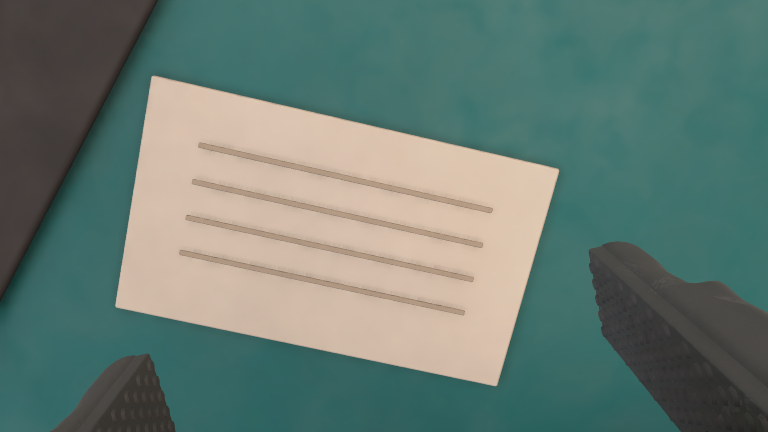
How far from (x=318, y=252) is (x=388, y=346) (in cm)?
6.7

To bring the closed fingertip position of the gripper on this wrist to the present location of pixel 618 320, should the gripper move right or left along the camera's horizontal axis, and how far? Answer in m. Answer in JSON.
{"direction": "right", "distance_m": 0.054}

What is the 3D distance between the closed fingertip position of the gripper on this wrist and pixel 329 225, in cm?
21.7

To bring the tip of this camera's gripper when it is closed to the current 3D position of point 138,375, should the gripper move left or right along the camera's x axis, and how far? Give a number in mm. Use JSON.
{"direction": "left", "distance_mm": 56}

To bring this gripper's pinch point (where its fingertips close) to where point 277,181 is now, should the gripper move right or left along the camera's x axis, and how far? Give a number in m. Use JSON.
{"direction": "left", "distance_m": 0.055}

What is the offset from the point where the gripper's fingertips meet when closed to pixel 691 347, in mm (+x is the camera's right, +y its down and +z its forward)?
(52, -11, -63)

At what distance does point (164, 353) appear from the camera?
1.361 ft

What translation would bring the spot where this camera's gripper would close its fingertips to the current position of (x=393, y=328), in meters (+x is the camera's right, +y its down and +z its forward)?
(0.007, 0.031, 0.228)

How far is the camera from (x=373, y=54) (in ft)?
1.244

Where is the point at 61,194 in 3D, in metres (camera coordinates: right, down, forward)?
(-0.173, -0.012, 0.393)

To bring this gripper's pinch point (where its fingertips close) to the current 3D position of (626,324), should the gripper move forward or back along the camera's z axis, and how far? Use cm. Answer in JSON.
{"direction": "back", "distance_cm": 2.7}

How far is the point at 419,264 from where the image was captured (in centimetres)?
40.2

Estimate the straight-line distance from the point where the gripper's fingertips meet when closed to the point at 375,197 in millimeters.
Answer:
215

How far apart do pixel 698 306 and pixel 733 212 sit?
30.4 centimetres

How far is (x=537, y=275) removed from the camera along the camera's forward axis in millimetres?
408

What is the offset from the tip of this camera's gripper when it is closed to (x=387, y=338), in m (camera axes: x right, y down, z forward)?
(0.004, 0.037, 0.229)

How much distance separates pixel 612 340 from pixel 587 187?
237 millimetres

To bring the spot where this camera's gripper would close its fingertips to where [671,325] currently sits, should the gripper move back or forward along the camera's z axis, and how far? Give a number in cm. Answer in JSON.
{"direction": "back", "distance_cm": 5.5}

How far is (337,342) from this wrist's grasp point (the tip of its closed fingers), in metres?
0.234

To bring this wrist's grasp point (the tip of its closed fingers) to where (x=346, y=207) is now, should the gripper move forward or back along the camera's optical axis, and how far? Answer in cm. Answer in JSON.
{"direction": "forward", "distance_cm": 21.1}
